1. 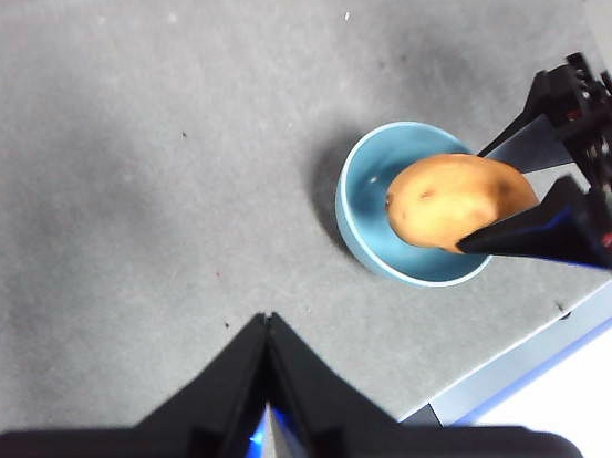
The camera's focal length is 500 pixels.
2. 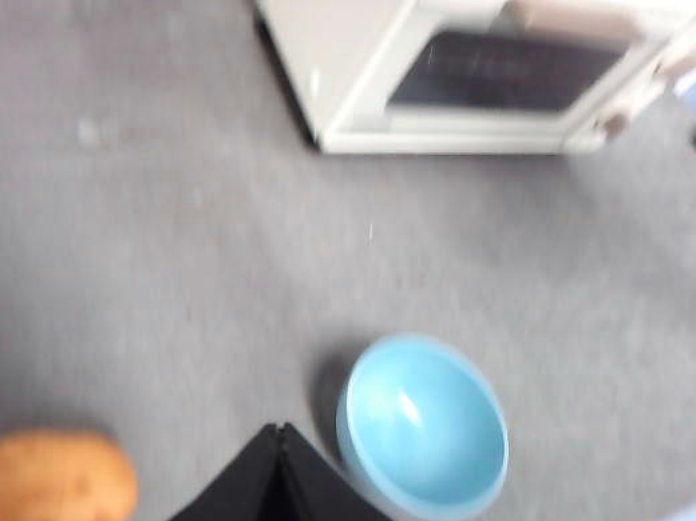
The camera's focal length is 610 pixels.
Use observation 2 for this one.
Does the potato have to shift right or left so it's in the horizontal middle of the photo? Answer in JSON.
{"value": "right"}
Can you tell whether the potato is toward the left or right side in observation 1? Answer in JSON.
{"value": "right"}
